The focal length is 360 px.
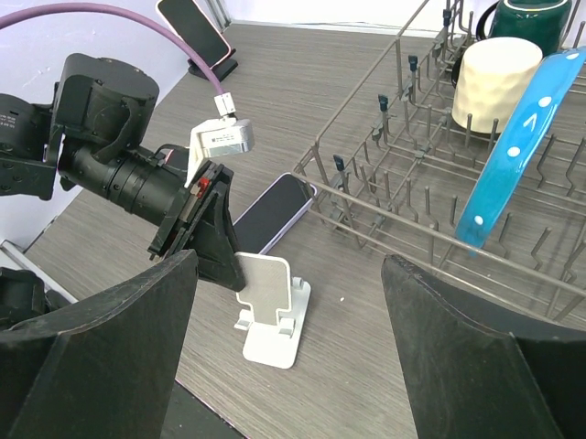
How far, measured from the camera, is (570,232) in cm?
40.9

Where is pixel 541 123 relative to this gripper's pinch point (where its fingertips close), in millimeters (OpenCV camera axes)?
(170, -83, 91)

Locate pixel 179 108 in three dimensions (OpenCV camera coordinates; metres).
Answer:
(-0.244, -0.237, 0.762)

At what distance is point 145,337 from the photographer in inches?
3.93

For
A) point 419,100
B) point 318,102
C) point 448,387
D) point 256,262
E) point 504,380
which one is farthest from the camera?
point 318,102

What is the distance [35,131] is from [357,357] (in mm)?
386

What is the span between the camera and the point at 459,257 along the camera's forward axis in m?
0.430

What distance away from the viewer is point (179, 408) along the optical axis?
435 millimetres

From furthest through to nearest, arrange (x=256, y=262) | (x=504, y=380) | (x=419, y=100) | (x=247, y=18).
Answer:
(x=247, y=18)
(x=419, y=100)
(x=256, y=262)
(x=504, y=380)

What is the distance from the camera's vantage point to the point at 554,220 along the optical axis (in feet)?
1.382

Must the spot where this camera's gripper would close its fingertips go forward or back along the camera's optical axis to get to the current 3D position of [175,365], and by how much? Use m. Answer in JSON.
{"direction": "back", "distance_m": 0.023}

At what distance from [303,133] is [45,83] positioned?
19.76 inches

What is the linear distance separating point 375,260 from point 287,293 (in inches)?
5.54

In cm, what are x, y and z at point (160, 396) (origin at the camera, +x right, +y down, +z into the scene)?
(-4.2, 5.6, 11.1)

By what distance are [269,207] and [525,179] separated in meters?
0.346

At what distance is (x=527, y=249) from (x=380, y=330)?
19.6 centimetres

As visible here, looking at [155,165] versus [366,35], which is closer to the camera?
[155,165]

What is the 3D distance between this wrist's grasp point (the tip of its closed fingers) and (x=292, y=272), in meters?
0.342

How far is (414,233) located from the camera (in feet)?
1.521

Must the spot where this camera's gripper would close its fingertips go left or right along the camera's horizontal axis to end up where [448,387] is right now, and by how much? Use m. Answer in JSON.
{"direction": "right", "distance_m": 0.041}

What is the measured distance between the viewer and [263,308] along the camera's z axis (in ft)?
1.320

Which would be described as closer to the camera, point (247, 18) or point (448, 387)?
point (448, 387)

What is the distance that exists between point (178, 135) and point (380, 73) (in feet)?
1.328

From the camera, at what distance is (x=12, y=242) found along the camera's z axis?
0.712 meters

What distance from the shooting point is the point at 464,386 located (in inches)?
3.10

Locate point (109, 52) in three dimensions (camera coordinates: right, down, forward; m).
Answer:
(-0.388, -0.350, 0.745)

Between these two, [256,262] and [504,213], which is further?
[504,213]
